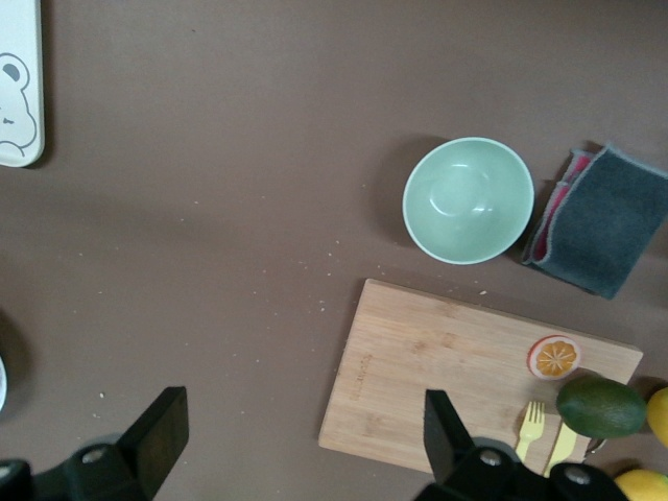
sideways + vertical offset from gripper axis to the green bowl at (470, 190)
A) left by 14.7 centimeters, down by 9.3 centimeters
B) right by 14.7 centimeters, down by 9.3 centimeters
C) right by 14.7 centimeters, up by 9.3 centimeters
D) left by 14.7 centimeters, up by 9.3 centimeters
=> C)
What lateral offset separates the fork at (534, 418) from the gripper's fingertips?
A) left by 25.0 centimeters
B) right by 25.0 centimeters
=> B)
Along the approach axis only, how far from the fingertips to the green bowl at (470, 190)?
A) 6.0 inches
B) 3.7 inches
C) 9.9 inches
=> C)
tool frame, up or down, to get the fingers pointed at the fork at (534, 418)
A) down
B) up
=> A)
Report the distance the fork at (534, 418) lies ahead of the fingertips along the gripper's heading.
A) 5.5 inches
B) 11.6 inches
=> B)
